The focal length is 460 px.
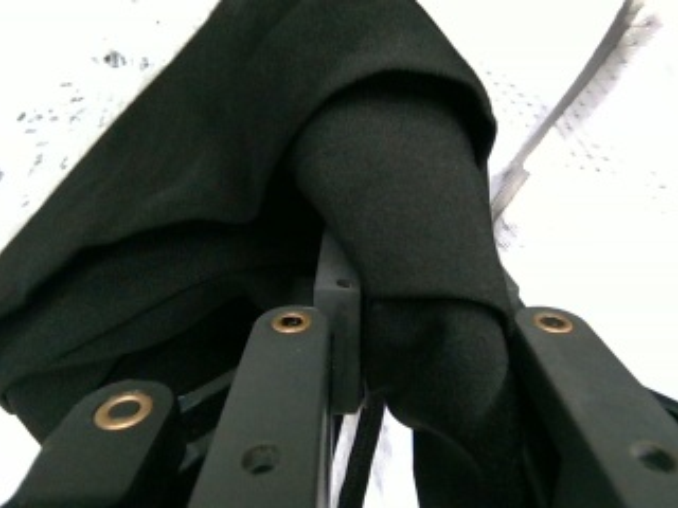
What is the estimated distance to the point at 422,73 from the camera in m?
0.082

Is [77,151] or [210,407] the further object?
[77,151]

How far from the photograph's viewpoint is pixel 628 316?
0.175 metres

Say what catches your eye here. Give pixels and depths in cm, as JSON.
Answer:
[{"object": "bunched black cloth", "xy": [382, 202], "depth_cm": 7.5}]

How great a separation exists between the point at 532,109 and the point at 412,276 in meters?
0.171

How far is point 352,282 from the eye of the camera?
80 mm

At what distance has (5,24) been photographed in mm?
192

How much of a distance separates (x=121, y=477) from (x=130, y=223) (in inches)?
2.83

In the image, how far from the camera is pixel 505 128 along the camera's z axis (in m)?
0.199

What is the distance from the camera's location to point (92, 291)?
0.109 metres

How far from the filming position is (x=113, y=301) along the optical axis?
107 mm

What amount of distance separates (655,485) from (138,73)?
0.209m

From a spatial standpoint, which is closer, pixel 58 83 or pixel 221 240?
pixel 221 240

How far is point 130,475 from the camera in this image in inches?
1.95

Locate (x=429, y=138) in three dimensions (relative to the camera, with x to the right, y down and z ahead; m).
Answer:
(0.016, -0.020, 0.079)

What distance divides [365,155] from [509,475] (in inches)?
2.13

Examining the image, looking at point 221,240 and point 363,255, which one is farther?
point 221,240

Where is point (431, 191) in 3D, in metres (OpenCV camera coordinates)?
(0.015, -0.010, 0.074)
